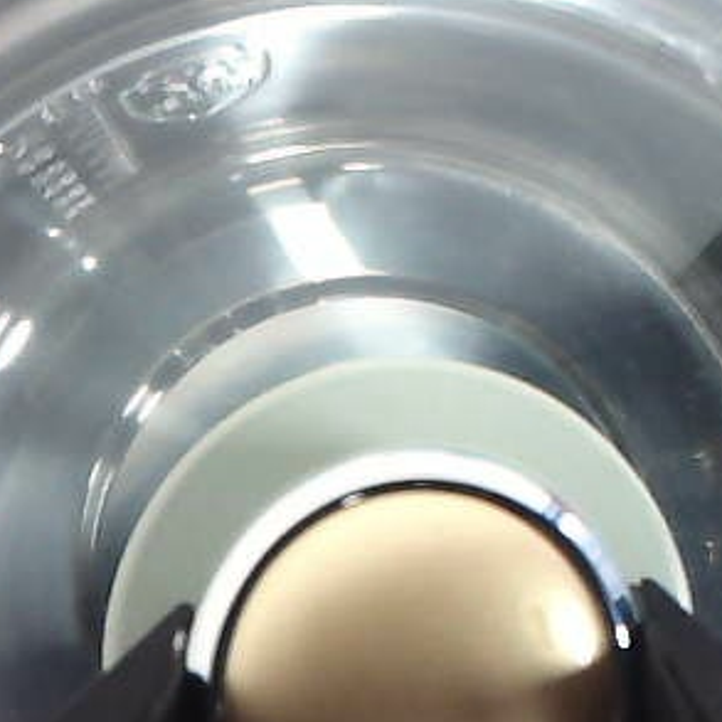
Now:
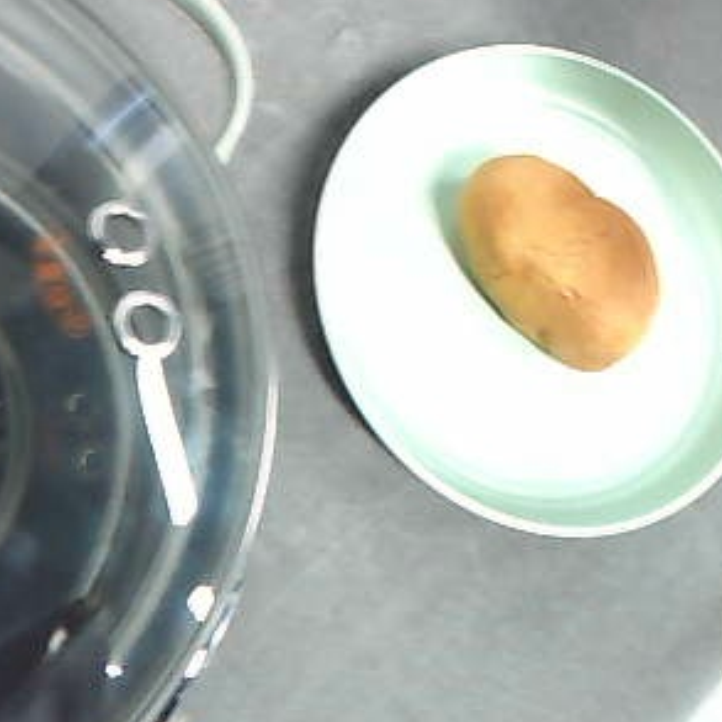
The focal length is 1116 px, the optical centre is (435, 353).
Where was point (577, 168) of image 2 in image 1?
out of view
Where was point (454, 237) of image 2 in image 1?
out of view
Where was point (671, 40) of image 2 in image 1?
out of view
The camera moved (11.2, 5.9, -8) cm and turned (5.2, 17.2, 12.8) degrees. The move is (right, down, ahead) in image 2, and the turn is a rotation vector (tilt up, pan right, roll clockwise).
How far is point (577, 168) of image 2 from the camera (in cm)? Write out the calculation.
In image 1: out of view, so can't triangulate
Depth by eye ≈ 49.1 cm
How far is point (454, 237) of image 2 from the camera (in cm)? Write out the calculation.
In image 1: out of view, so can't triangulate
Depth by eye ≈ 46.5 cm
